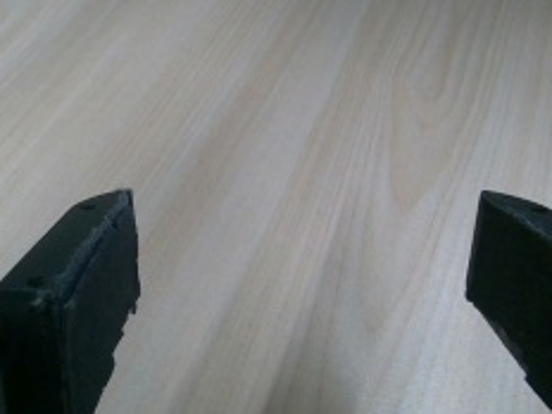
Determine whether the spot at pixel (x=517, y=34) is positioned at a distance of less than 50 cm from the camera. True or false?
true
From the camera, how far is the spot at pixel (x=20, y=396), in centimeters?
About 6.8 cm.
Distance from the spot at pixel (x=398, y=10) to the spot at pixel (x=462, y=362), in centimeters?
Estimated: 15.2 cm.
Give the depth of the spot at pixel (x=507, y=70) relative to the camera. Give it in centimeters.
Approximately 21.4 cm.
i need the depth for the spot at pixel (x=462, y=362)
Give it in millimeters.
That's 146 mm.
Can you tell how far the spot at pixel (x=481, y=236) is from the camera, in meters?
About 0.097 m from the camera.
